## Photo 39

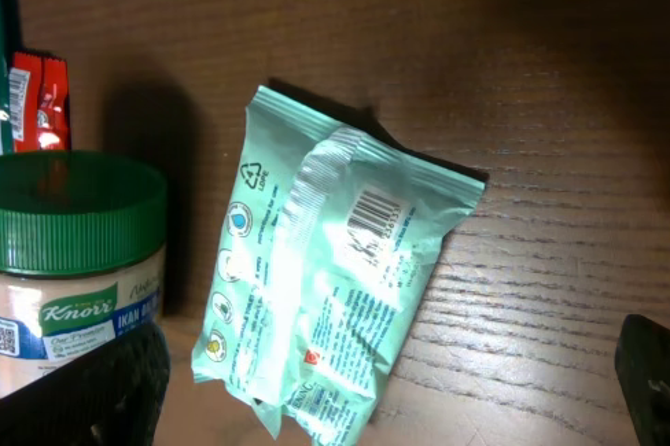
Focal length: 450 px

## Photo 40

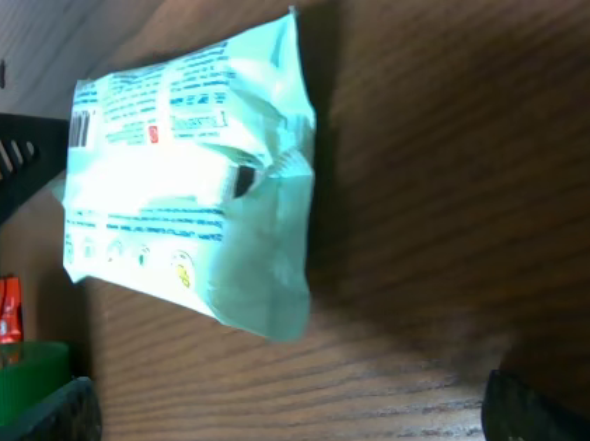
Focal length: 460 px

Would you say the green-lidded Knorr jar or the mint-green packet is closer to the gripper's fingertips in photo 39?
The mint-green packet

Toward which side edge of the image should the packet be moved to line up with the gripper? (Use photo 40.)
Right

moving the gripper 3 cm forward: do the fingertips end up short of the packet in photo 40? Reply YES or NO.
YES

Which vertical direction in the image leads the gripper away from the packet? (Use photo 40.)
Down

